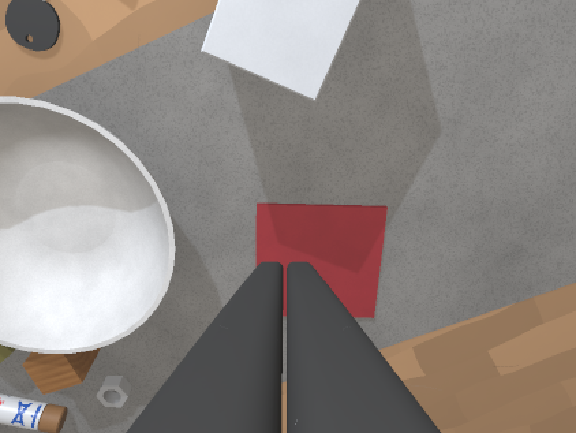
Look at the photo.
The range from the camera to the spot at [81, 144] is 26cm.
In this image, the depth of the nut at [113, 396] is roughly 34cm.
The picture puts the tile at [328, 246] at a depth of 30cm.
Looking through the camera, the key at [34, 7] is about 24cm away.
